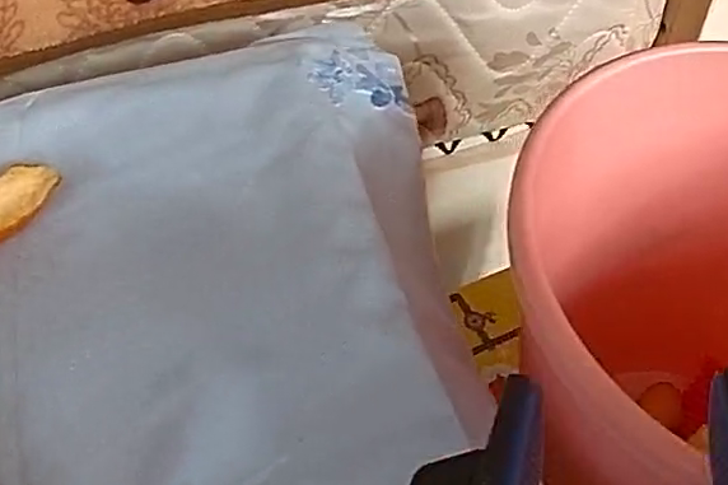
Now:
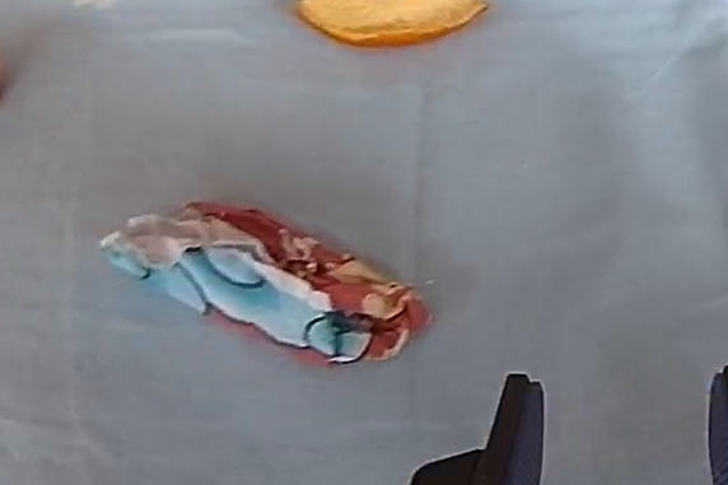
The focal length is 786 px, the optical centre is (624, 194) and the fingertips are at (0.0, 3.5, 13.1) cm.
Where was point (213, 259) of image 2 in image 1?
out of view
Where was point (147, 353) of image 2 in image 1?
out of view
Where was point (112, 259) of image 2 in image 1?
out of view
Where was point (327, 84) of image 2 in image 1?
out of view
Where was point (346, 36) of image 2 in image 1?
out of view
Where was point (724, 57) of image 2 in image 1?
[303, 161]
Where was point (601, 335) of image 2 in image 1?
out of view
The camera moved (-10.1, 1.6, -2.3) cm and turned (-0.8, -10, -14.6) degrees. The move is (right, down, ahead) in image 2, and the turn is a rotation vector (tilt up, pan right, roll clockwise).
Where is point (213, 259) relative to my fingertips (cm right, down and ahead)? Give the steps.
In image 1: out of view, so can't triangulate
Depth ≈ 18.1 cm
Right of the camera ≈ -10.5 cm
Down from the camera ≈ 1.6 cm
From the fingertips = (right, down, depth) - fingertips = (-10.5, 1.6, 18.1) - (0.0, 3.5, 13.1) = (-10.5, -1.9, 5.0) cm
If I closed now, would that point be between the fingertips? no
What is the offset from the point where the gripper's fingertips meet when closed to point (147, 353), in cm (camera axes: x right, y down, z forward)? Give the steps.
In image 1: out of view, so can't triangulate
Depth ≈ 18.0 cm
Right of the camera ≈ -12.8 cm
Down from the camera ≈ 4.3 cm
From the fingertips = (right, down, depth) - fingertips = (-12.8, 4.3, 18.0) - (0.0, 3.5, 13.1) = (-12.8, 0.8, 4.9) cm
If I closed now, would that point be between the fingertips? no
